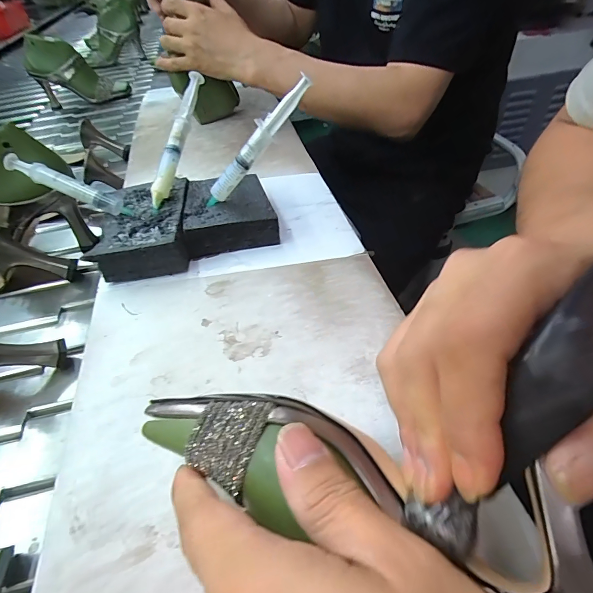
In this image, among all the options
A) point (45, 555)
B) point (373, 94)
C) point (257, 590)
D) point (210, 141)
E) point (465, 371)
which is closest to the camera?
point (257, 590)

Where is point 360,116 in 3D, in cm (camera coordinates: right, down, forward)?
(8.9, -25.0, 51.3)

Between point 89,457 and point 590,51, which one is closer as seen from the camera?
point 89,457

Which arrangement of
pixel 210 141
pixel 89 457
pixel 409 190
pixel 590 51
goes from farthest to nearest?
pixel 590 51, pixel 409 190, pixel 210 141, pixel 89 457

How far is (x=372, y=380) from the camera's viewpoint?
251 mm

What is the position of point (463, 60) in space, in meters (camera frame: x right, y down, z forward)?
(0.244, -0.344, 0.539)

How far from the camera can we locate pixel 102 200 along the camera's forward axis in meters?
0.36

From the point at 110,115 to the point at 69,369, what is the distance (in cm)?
75.5

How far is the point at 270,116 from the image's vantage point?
1.033ft

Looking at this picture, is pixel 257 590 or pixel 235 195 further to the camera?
pixel 235 195

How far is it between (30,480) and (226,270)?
220mm

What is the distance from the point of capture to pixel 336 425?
0.16 meters

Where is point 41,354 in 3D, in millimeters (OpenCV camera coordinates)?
(-230, 53, 332)

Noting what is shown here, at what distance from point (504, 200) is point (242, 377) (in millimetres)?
841

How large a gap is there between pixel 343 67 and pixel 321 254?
326mm

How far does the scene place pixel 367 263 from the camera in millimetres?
334

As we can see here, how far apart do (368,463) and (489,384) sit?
0.07m

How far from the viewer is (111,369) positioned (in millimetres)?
273

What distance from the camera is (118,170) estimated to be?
0.66 meters

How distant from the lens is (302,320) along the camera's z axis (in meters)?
0.29

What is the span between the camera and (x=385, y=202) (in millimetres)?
754

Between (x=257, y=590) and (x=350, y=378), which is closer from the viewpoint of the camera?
(x=257, y=590)

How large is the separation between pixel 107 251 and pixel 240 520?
0.27 metres
